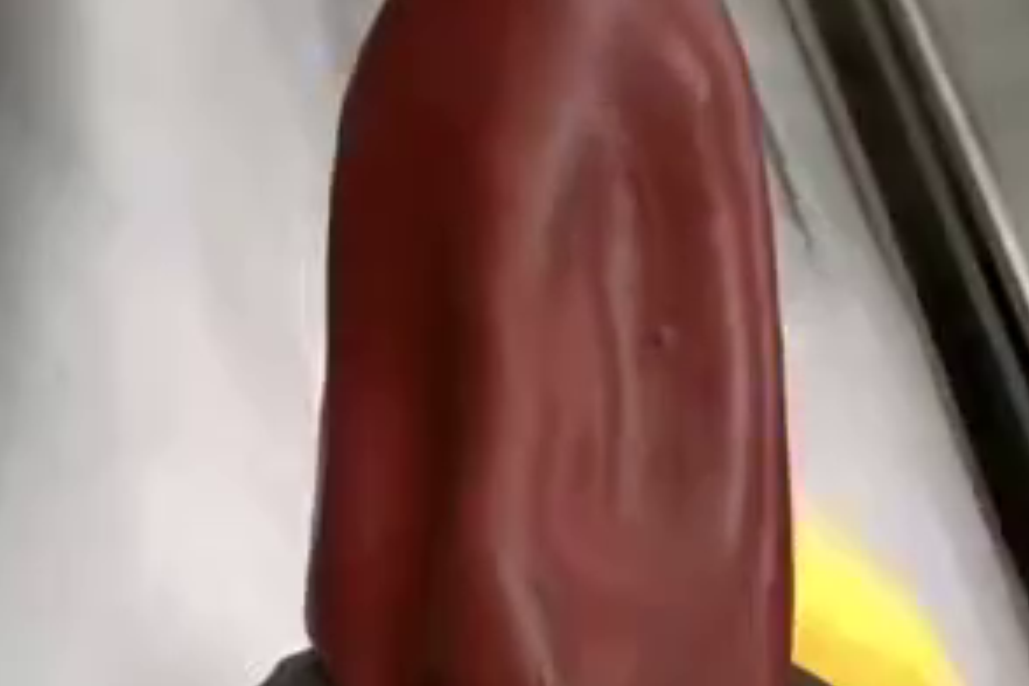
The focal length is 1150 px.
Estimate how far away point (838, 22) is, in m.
0.396
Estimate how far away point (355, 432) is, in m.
0.095
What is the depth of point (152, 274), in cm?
30.4
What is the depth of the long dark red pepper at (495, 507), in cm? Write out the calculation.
True size ≈ 3.8 cm
Opposite edges: (320, 507), (789, 507)
Apparent size = 789 - 320 = 469 px
Distance = focal length · true size / apparent size = 1150 · 3.8 / 469 = 9.3 cm
